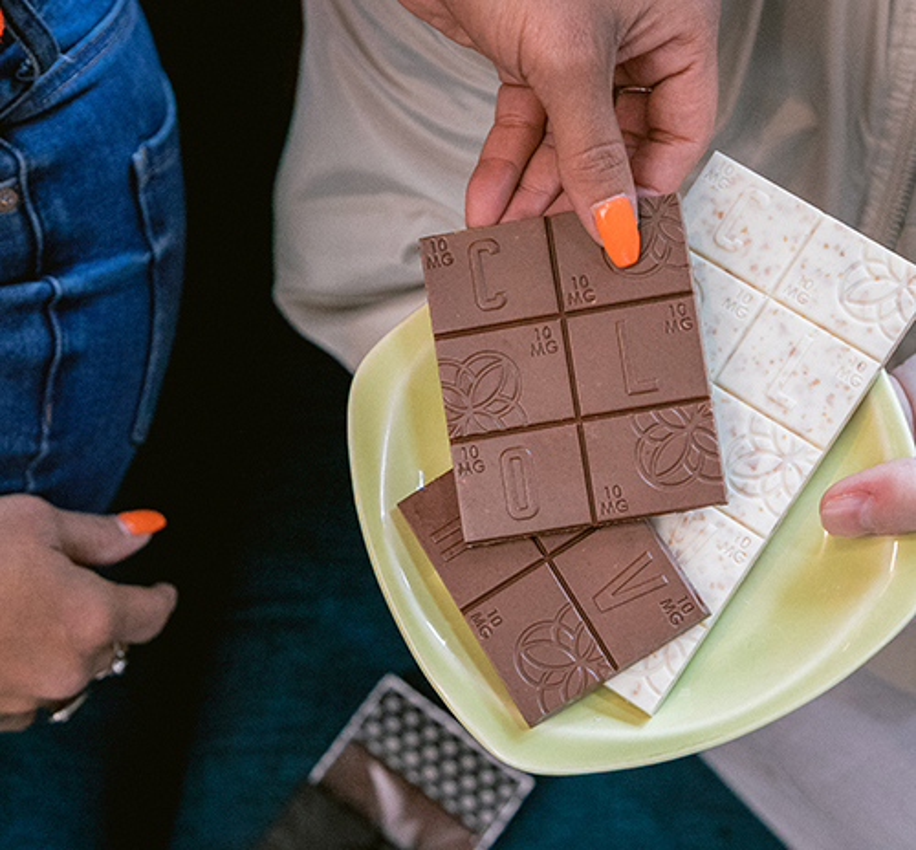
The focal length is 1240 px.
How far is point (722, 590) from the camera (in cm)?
37.9
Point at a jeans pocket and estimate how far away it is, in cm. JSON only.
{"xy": [162, 251], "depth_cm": 43.9}
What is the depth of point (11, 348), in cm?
39.2
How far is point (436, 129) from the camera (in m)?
0.448
